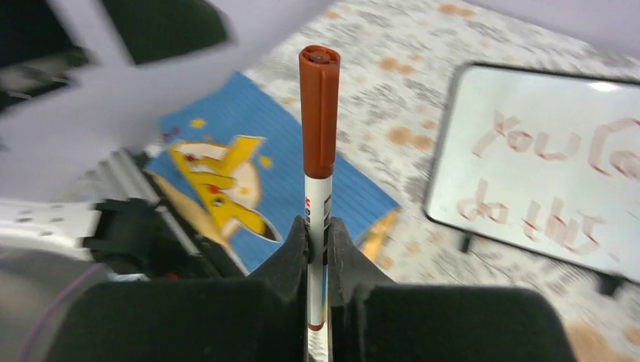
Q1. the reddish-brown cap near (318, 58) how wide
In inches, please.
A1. About 0.4 inches across.

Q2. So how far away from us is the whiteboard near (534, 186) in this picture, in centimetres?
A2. Maybe 37.0 centimetres.

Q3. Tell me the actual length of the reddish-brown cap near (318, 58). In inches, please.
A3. 1.7 inches or so.

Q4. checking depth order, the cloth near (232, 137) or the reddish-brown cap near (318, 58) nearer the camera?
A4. The closer one is the reddish-brown cap.

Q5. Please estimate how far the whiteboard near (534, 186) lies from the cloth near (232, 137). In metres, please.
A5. It's about 0.489 metres.

